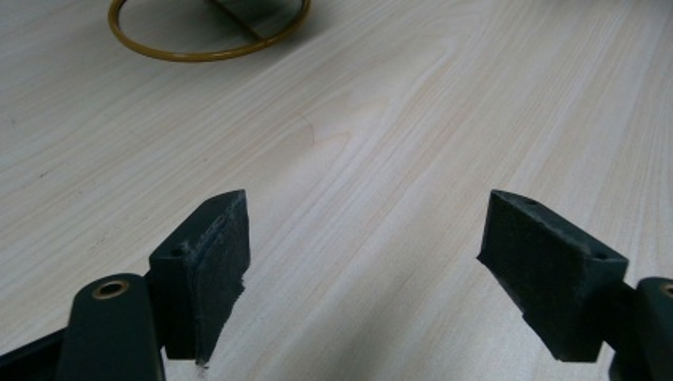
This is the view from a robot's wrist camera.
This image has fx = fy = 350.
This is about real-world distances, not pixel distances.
est. distance the spot at pixel x=511, y=88 to the spot at pixel x=149, y=281 = 24.3 cm
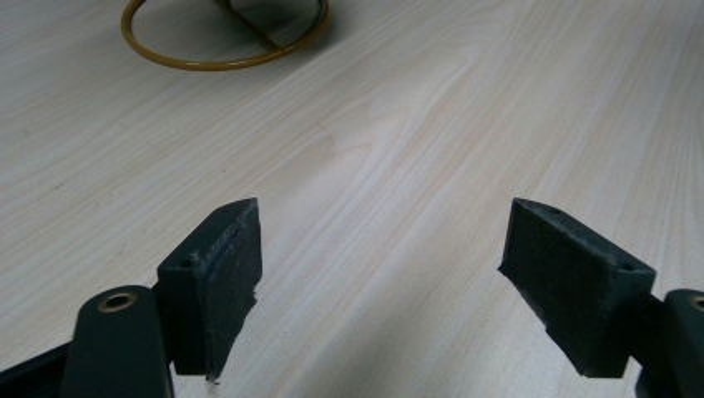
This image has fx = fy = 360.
est. distance the spot at pixel x=651, y=110 to the spot at pixel x=394, y=317 = 22.4 cm
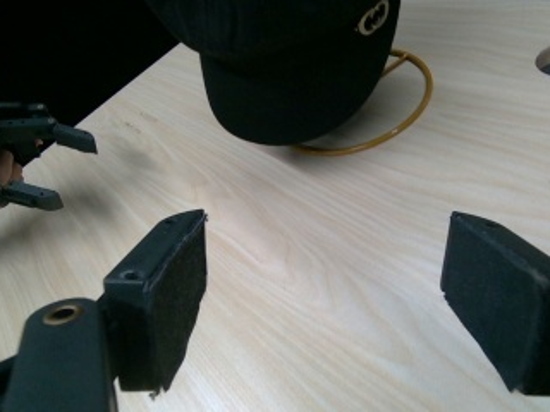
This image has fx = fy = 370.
est. distance the spot at pixel x=531, y=175 to the spot at pixel x=440, y=167 = 6.0 cm
